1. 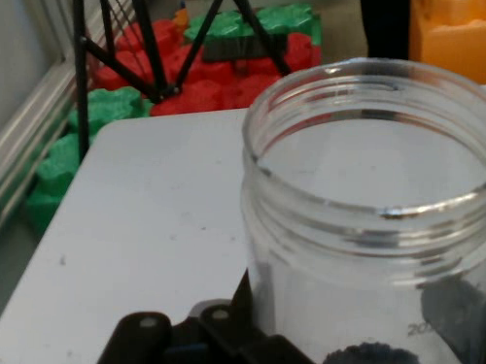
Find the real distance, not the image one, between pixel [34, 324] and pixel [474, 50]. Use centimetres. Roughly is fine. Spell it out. sixty-five centimetres
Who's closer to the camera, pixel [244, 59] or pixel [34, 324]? pixel [34, 324]
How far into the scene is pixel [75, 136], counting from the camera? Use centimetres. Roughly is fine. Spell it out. ninety-four centimetres
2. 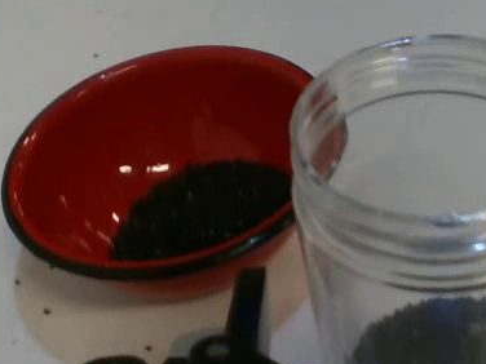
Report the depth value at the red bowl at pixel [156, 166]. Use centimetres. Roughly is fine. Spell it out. forty-two centimetres
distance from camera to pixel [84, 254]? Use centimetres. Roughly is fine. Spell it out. thirty-seven centimetres
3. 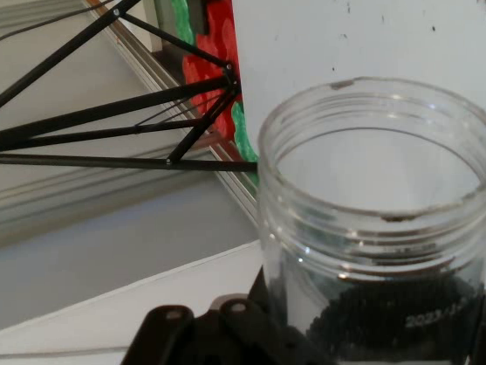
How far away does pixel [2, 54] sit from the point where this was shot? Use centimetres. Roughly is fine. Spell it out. one hundred ninety-five centimetres
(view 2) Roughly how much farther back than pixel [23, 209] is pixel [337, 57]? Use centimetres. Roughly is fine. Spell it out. fourteen centimetres
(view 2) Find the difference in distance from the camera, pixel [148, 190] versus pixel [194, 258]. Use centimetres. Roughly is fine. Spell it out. eleven centimetres
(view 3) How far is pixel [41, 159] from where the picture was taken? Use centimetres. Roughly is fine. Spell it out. seventy-six centimetres
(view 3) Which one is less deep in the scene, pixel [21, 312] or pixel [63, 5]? pixel [21, 312]
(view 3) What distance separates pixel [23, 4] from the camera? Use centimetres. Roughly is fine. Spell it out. two hundred thirty-seven centimetres
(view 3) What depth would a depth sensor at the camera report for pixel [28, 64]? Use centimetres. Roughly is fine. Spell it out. one hundred eighty-four centimetres
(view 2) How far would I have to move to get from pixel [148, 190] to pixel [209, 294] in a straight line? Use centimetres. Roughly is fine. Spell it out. eight centimetres
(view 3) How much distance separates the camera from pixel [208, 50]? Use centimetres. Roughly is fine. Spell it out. ninety-eight centimetres
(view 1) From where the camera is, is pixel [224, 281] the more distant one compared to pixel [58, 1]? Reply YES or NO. NO
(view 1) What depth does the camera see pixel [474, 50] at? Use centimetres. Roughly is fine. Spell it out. eighty-one centimetres
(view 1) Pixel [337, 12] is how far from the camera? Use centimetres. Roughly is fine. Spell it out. two hundred thirty-six centimetres
